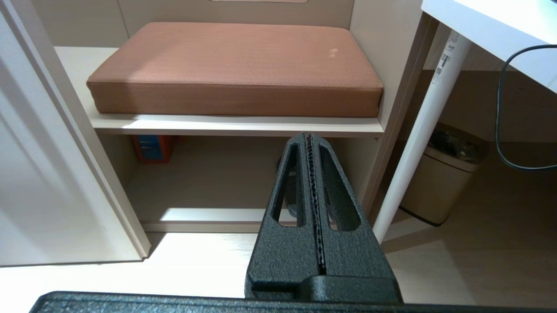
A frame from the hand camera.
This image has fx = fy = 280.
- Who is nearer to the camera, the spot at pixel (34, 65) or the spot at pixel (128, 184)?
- The spot at pixel (34, 65)
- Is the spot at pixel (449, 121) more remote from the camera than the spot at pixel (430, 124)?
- Yes
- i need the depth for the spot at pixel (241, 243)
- 87 cm
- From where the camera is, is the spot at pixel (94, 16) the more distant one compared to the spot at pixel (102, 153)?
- Yes
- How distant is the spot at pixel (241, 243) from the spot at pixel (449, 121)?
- 101 cm
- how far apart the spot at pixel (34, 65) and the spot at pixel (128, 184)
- 58 cm
